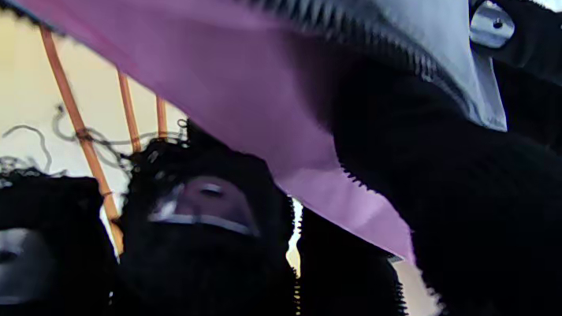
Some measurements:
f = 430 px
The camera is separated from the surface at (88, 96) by 47.1 cm.
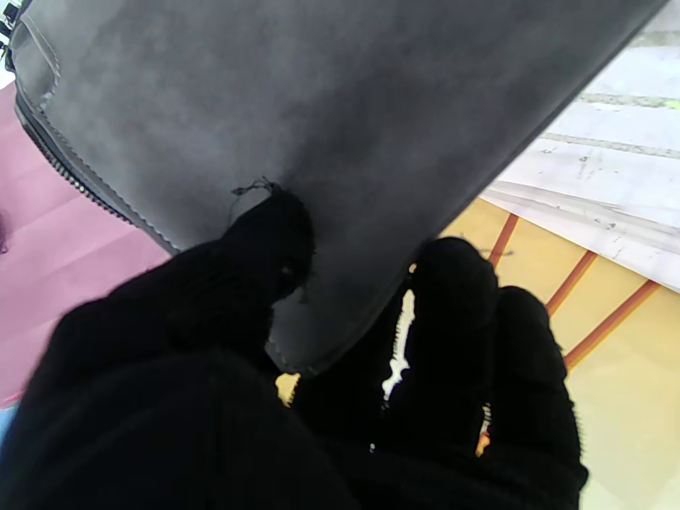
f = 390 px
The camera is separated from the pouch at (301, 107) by 13.1 cm.
